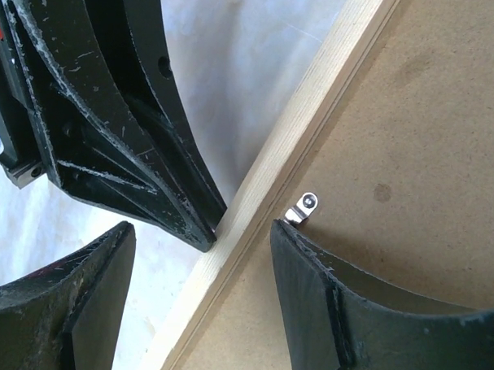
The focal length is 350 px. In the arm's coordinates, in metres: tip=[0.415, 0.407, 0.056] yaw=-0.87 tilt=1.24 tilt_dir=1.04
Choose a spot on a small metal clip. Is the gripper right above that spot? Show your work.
Small metal clip: at (302, 209)
Where the gripper would land: (210, 228)
Offset right in the picture ≈ 0.033 m
Offset up in the picture ≈ 0.007 m
Picture right, in the arm's axes = (cos(yaw), sin(yaw)) = (cos(-0.87), sin(-0.87)) = (0.645, -0.764)
Picture up, in the arm's axes = (-sin(yaw), cos(yaw)) = (0.764, 0.645)
Move = offset right × picture right + offset up × picture up = 0.033 × (0.645, -0.764) + 0.007 × (0.764, 0.645) = (0.027, -0.021) m
Goal = tip + move = (0.415, 0.407) + (0.027, -0.021) = (0.442, 0.386) m
Distance to move = √(0.027² + (-0.021)²) = 0.034 m
Lined up (within 0.02 m)? 0.034 ≥ 0.02, so no
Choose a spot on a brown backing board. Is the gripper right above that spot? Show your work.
Brown backing board: at (429, 169)
Where the gripper would land: (210, 228)
Offset right in the picture ≈ 0.081 m
Offset up in the picture ≈ 0.015 m
Picture right, in the arm's axes = (cos(yaw), sin(yaw)) = (cos(-0.87), sin(-0.87)) = (0.645, -0.764)
Picture up, in the arm's axes = (-sin(yaw), cos(yaw)) = (0.764, 0.645)
Move = offset right × picture right + offset up × picture up = 0.081 × (0.645, -0.764) + 0.015 × (0.764, 0.645) = (0.064, -0.052) m
Goal = tip + move = (0.415, 0.407) + (0.064, -0.052) = (0.479, 0.355) m
Distance to move = √(0.064² + (-0.052)²) = 0.082 m
Lined up (within 0.02 m)? 0.082 ≥ 0.02, so no
